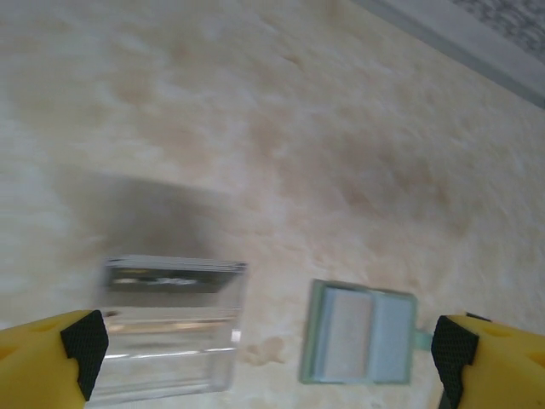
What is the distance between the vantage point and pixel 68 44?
0.275 m

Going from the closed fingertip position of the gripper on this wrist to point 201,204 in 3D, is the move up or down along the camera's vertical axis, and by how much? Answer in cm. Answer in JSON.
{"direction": "up", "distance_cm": 3.7}

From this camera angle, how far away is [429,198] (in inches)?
17.93

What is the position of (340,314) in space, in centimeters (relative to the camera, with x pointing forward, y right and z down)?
(36.2, 7.9, 11.6)

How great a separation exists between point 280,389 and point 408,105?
1.267 ft

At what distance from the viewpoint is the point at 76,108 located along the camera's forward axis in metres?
0.273

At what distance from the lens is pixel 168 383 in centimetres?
28.5

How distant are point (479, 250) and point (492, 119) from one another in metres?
0.220

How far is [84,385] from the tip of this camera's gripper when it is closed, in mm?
50

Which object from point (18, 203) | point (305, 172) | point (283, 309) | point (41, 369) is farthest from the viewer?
point (305, 172)

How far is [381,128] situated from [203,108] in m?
0.233

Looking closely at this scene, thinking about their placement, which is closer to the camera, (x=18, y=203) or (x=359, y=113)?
(x=18, y=203)

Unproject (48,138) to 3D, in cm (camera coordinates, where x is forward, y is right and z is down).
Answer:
(26.2, -17.3, -5.4)

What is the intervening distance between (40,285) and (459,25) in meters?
0.616

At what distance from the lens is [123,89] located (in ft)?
0.954

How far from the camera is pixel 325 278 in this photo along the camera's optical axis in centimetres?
36.8

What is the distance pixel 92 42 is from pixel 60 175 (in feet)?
0.389

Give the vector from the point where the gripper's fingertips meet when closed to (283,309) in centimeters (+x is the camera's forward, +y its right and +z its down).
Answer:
(24.8, 1.7, 7.0)

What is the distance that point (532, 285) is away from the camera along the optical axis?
551 mm

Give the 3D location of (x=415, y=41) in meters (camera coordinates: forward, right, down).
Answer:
(0.472, 0.211, -0.236)

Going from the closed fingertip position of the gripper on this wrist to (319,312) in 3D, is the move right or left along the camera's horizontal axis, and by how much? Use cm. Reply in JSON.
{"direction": "right", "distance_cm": 5.5}

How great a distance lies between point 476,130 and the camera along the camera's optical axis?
518mm

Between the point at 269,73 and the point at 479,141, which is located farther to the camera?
the point at 479,141

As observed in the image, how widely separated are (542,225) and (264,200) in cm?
54.3

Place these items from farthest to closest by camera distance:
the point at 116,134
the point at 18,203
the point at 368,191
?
the point at 368,191
the point at 116,134
the point at 18,203

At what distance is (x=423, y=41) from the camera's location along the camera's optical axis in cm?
48.3
